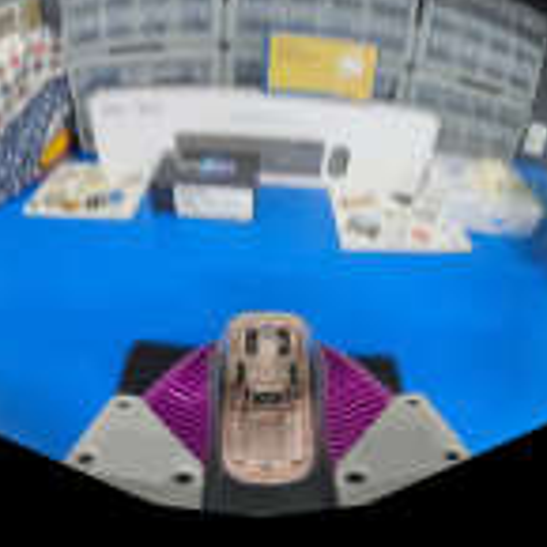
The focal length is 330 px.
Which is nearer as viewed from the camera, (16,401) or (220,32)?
(16,401)

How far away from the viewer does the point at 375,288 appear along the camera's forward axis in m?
0.376

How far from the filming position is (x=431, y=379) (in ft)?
0.972

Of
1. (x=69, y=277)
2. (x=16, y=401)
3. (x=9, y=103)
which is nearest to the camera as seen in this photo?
(x=16, y=401)

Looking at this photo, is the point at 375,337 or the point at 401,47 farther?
the point at 401,47

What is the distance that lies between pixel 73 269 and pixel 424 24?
605 mm

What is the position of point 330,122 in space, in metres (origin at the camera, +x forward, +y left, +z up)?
(0.423, -0.081, 0.208)

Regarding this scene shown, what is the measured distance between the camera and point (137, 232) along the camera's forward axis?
414 millimetres

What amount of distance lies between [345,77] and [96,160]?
46.3 centimetres

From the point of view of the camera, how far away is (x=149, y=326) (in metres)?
0.321

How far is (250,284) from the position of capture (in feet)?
1.211

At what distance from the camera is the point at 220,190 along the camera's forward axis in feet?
1.337

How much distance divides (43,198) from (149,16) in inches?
13.53

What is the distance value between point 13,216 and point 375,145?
59.3cm

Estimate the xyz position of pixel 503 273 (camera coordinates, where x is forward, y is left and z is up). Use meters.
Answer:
(0.400, -0.339, -0.016)

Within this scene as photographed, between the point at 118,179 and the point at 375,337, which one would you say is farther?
the point at 118,179

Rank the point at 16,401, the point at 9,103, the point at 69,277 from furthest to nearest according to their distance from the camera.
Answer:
the point at 9,103, the point at 69,277, the point at 16,401

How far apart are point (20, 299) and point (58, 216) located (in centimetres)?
16.2

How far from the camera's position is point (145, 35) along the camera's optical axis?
0.381 meters

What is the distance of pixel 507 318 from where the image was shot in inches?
13.60

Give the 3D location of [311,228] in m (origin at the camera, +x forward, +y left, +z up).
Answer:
(0.442, -0.051, 0.060)

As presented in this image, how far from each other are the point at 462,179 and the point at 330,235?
0.767 ft

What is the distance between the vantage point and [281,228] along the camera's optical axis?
1.436 ft
